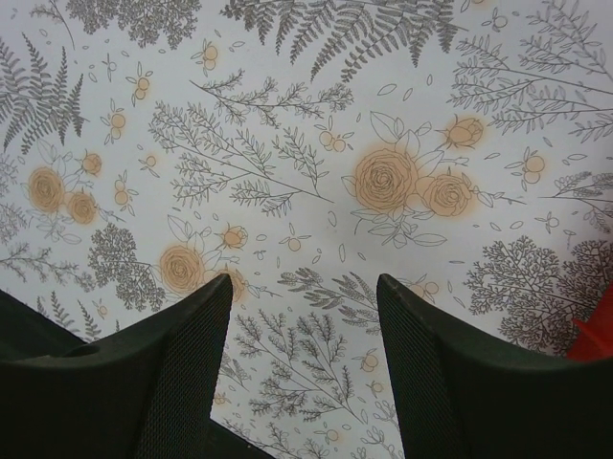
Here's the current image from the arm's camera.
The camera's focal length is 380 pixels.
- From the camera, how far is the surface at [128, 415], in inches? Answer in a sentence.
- From where the picture was taken, the surface at [128, 415] is about 2.6 in away.
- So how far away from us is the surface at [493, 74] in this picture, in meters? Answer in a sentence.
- From the viewpoint of this photo, the surface at [493, 74] is 0.222 m away.
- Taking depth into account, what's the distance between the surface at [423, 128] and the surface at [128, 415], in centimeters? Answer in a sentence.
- In the real scene, the surface at [423, 128] and the surface at [128, 415] are separated by 22.4 cm, point to point.
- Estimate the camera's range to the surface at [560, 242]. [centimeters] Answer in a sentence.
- In this image, the depth of the surface at [560, 242] is roughly 22.4 cm.
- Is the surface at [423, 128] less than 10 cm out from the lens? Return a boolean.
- False
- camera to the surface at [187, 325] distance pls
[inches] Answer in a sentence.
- The z-distance from the camera to the surface at [187, 325] is 3.7 in.
